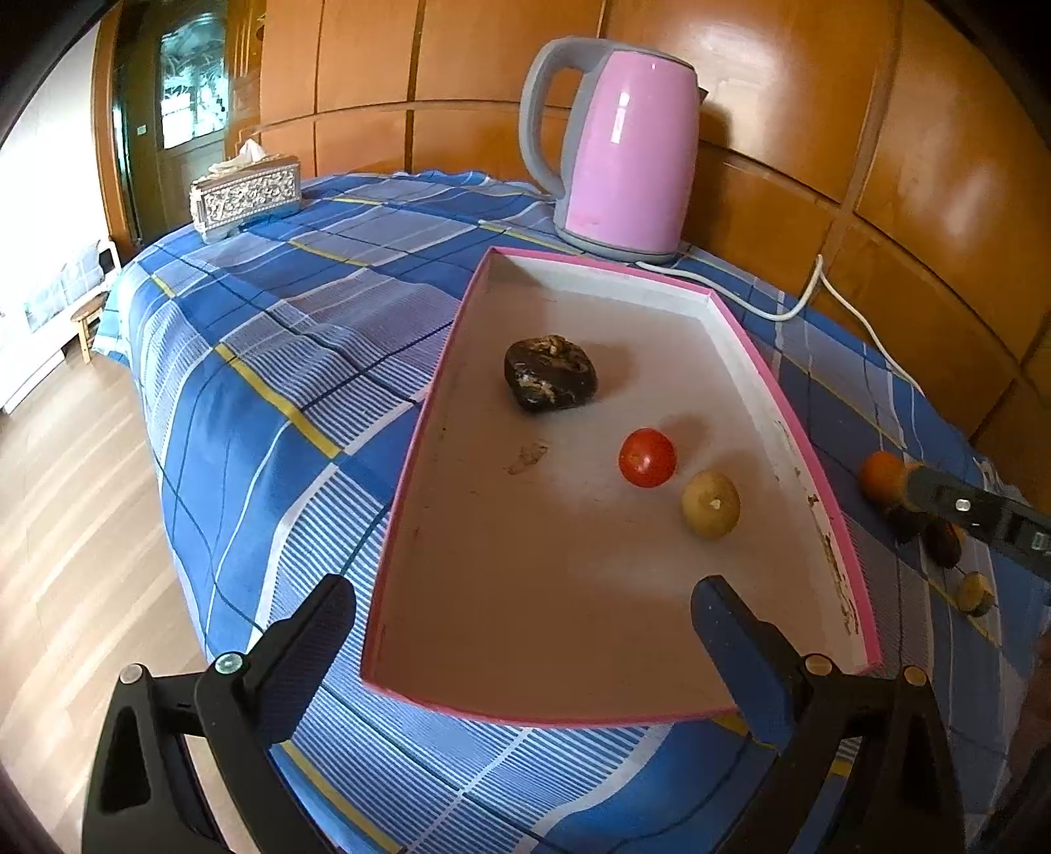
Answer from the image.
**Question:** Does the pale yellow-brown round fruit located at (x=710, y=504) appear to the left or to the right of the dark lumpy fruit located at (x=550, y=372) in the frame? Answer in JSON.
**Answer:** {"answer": "right"}

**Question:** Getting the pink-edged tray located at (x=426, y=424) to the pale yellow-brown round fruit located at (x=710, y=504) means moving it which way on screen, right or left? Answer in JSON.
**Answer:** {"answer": "right"}

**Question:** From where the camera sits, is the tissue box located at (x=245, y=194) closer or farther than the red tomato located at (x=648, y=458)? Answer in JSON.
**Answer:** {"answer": "farther"}

